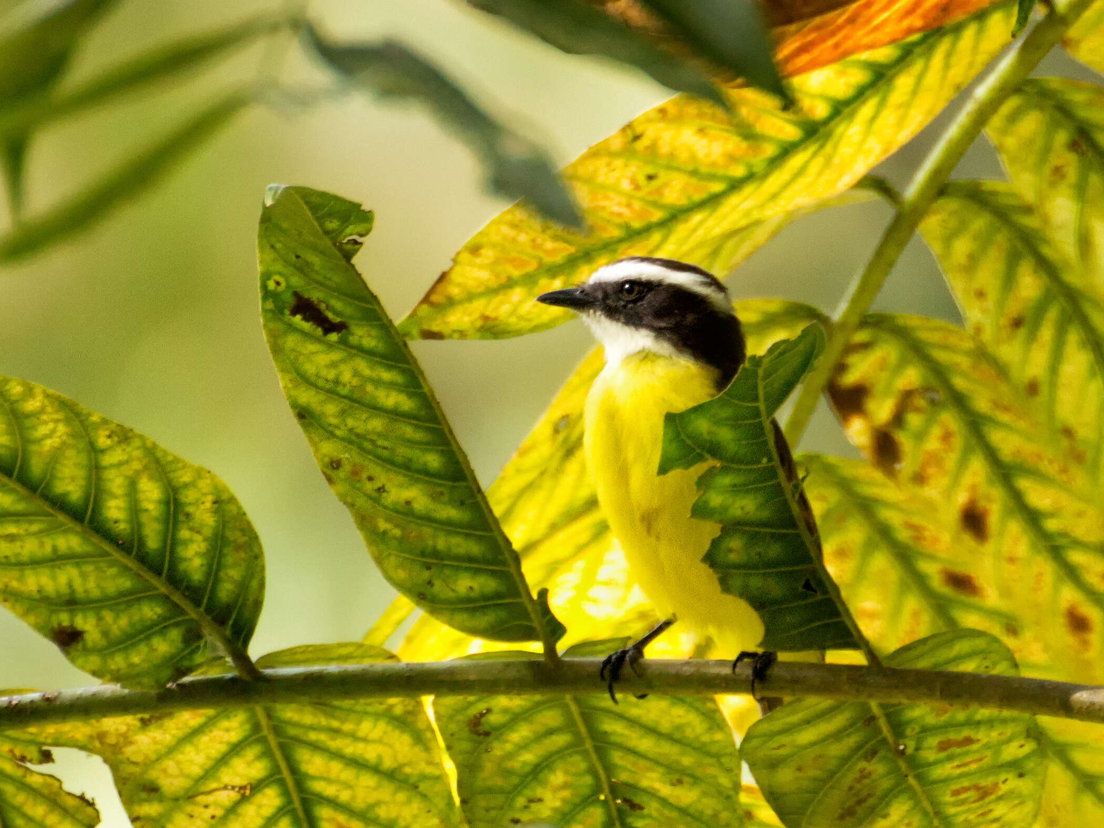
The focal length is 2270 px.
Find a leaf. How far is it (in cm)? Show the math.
Pixel: (704, 179)
Endpoints: (400, 323), (1006, 34)
Apparent size = √((1006 - 400)² + (323 - 34)²) = 671 px
True size ≈ 16.7 cm
Depth = focal length · true size / apparent size = 2270 · 16.7 / 671 = 56.5 cm
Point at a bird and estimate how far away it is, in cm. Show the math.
Pixel: (625, 440)
Endpoints: (640, 256), (680, 626)
Apparent size = √((680 - 640)² + (626 - 256)²) = 372 px
True size ≈ 11.5 cm
Depth = focal length · true size / apparent size = 2270 · 11.5 / 372 = 70.2 cm
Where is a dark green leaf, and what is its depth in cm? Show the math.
Pixel: (383, 421)
Endpoints: (274, 191), (495, 638)
Apparent size = √((495 - 274)² + (638 - 191)²) = 499 px
True size ≈ 11.1 cm
Depth = focal length · true size / apparent size = 2270 · 11.1 / 499 = 50.5 cm
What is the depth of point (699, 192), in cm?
56.8
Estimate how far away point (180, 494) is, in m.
0.511
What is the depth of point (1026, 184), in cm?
59.1
